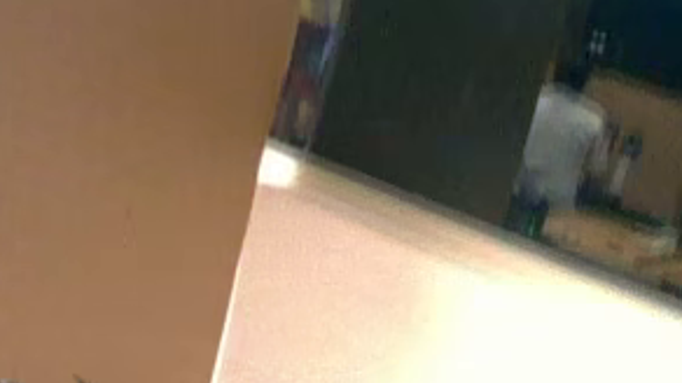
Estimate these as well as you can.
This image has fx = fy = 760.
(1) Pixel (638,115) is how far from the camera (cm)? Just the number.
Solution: 90.6
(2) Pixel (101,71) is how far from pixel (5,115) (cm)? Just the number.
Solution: 8.9
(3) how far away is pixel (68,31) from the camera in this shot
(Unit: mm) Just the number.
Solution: 640
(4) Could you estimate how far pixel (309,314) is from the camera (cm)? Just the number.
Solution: 87.5
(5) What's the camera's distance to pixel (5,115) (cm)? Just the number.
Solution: 62.1
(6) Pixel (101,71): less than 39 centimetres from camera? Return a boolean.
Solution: False
